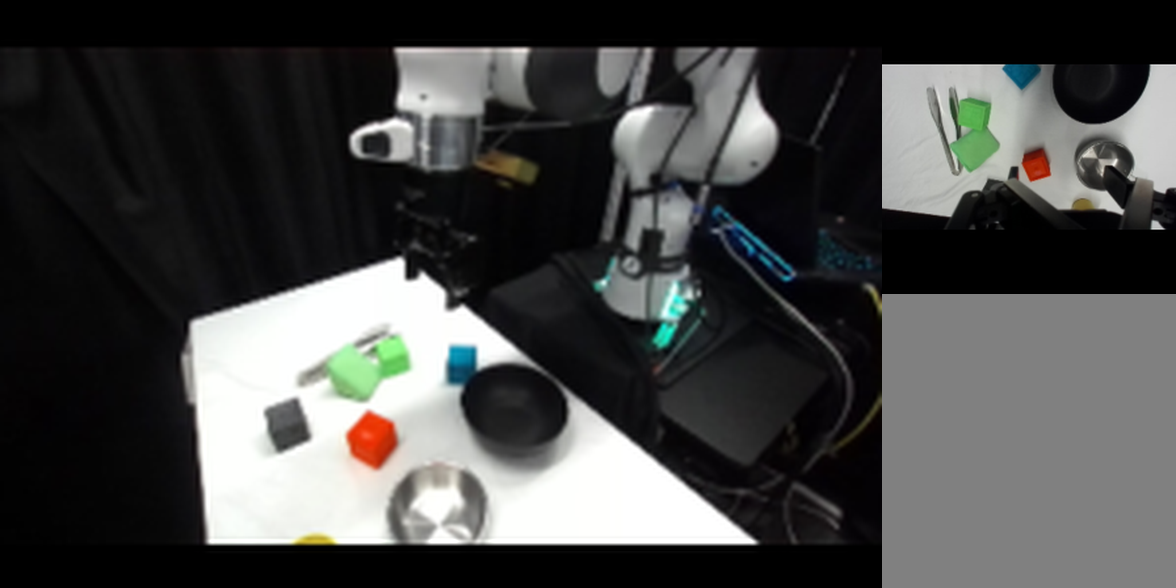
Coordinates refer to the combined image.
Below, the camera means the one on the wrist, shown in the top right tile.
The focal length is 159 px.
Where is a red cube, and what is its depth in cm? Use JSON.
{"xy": [1036, 164], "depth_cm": 39.1}
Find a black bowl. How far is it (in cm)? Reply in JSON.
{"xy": [1100, 91], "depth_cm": 36.4}
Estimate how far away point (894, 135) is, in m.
0.44
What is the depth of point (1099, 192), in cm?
46.8
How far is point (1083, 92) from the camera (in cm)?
36.7
